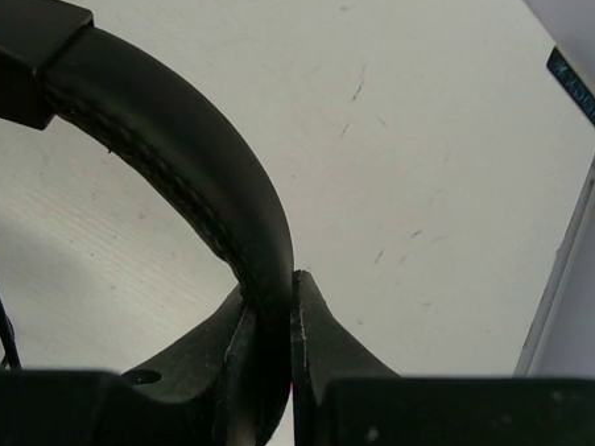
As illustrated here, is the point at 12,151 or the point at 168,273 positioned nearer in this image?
the point at 12,151

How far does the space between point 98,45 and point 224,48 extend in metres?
0.291

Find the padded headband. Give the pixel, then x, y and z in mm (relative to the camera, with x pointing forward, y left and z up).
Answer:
(169,140), at (91, 22, 14)

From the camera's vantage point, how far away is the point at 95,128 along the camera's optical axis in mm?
88

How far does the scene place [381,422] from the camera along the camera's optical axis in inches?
1.34

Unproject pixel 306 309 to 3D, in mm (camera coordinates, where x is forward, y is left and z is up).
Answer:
(105, -2, -17)

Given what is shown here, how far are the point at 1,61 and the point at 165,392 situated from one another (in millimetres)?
57

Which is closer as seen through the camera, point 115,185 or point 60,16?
point 60,16

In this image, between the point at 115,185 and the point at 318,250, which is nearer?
the point at 115,185

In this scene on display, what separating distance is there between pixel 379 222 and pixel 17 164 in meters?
0.261

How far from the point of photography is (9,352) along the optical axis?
0.288 metres

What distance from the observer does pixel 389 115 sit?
0.435m

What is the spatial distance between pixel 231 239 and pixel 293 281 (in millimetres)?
28

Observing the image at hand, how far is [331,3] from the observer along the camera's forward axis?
41.6 centimetres

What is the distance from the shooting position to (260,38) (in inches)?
15.06

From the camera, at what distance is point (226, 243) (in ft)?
0.323

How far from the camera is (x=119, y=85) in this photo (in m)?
0.088

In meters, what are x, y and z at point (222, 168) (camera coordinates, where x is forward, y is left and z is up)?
(0.098, 0.014, 0.010)
